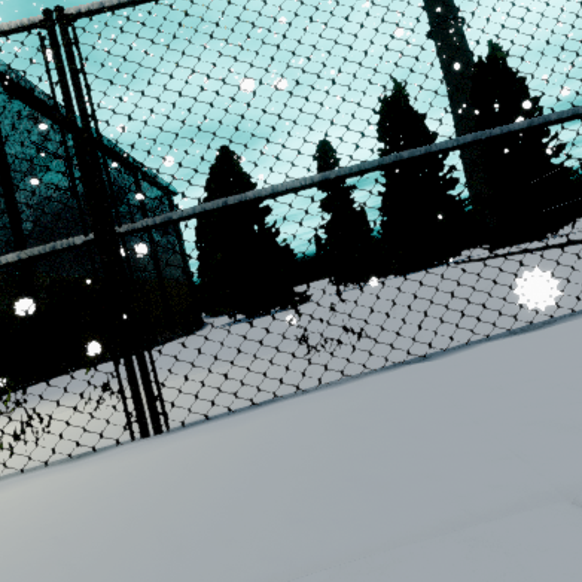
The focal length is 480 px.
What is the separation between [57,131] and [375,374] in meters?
33.4

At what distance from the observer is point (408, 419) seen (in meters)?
2.08

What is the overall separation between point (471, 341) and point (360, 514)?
6.94 feet

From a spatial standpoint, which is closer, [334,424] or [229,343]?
[334,424]

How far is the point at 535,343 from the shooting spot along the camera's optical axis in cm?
275

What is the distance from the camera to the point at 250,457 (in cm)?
222

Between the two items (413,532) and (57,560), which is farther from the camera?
(57,560)

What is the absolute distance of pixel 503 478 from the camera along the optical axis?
134cm

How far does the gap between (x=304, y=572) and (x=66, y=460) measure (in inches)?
102

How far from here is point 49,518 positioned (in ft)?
7.53

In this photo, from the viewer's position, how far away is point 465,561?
3.28 feet

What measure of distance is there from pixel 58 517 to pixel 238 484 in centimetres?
89

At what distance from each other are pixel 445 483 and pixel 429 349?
1.85m

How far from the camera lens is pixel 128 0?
3294 mm

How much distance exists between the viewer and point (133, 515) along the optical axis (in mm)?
1967

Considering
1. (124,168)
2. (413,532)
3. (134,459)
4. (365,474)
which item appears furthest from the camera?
(124,168)

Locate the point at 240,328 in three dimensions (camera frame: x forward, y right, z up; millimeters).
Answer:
(21050, -2044, -1502)

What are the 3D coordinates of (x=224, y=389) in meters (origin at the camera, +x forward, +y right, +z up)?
(4.40, -0.56, -0.84)

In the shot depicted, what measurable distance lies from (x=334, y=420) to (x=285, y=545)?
1079 mm

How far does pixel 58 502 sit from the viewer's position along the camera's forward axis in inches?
97.3

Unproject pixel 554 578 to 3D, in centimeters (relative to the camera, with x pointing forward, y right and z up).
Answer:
(88, 49, -52)

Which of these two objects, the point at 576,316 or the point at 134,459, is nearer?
the point at 134,459

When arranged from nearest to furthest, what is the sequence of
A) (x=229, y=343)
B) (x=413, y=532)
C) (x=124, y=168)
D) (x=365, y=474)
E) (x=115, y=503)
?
(x=413, y=532) → (x=365, y=474) → (x=115, y=503) → (x=229, y=343) → (x=124, y=168)
